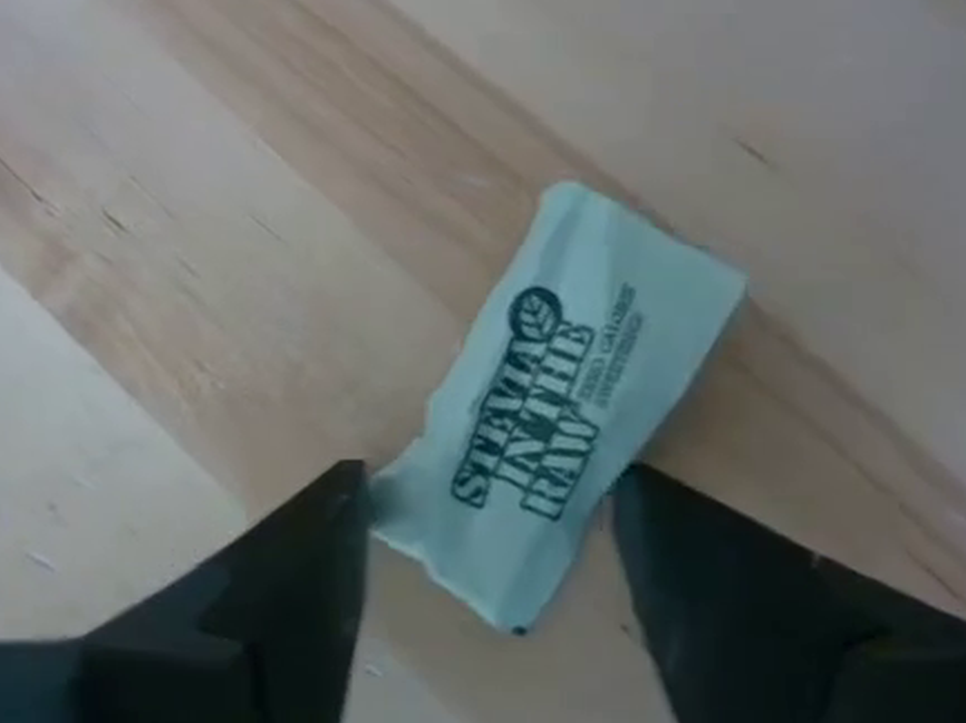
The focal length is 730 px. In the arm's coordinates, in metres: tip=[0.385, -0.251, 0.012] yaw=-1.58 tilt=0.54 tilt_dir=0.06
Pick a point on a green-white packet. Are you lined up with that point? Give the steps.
Green-white packet: pixel (610, 306)
Going straight down, the gripper lands at: (496, 494)
Offset right in the picture ≈ 0.016 m
Offset up in the picture ≈ 0.027 m
Picture right, in the arm's axes = (cos(yaw), sin(yaw)) = (cos(-1.58), sin(-1.58)) = (-0.009, -1.000)
Picture up, in the arm's axes = (-sin(yaw), cos(yaw)) = (1.000, -0.009)
Move = offset right × picture right + offset up × picture up = 0.016 × (-0.009, -1.000) + 0.027 × (1.000, -0.009) = (0.027, -0.016) m
New position = tip + move = (0.385, -0.251) + (0.027, -0.016) = (0.412, -0.267) m
Length of the move = √(0.027² + (-0.016)²) = 0.031 m
Lined up (within 0.02 m)? 0.031 ≥ 0.02, so no
